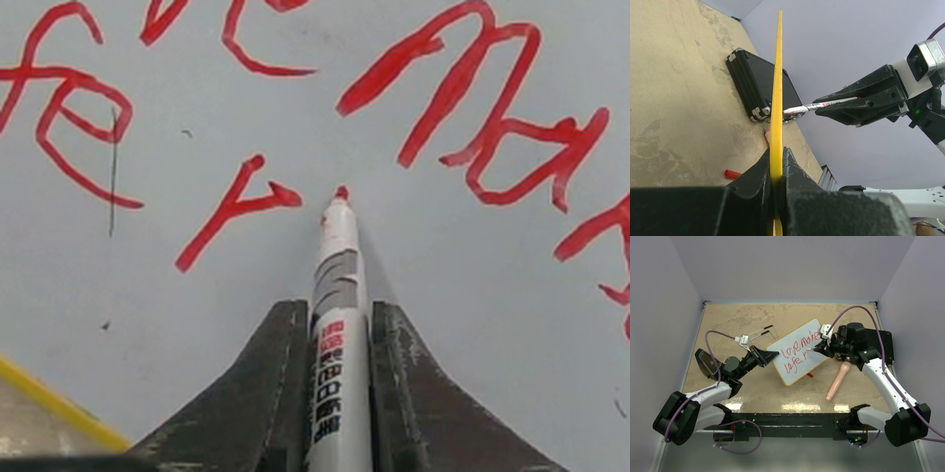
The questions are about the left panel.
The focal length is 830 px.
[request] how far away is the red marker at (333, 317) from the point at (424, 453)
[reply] 0.050 m.
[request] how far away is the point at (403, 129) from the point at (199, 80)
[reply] 0.047 m.
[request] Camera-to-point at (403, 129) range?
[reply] 0.179 m.
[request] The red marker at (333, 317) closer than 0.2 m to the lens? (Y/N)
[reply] Y.
